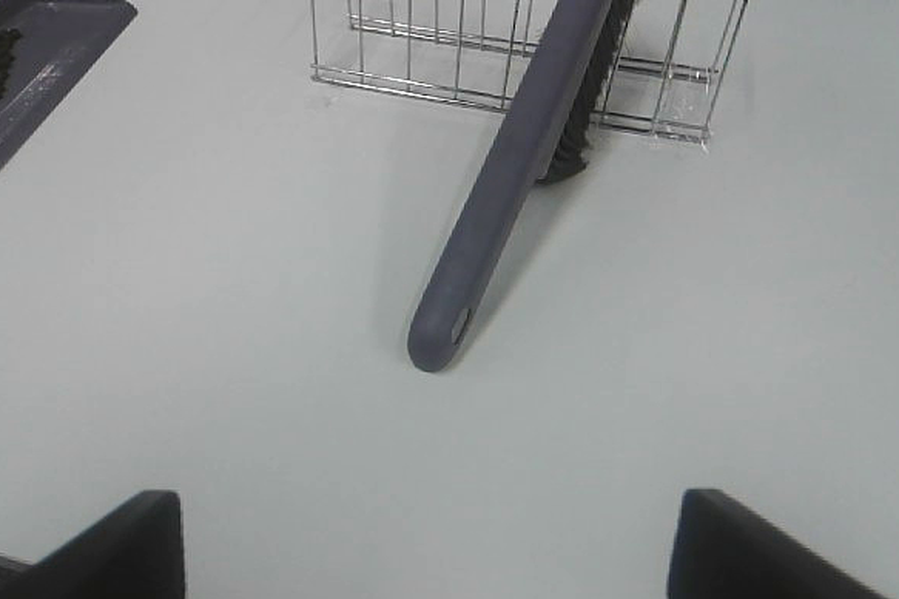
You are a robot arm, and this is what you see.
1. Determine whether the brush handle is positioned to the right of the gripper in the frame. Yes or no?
yes
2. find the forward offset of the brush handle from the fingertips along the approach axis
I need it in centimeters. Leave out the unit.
31.4
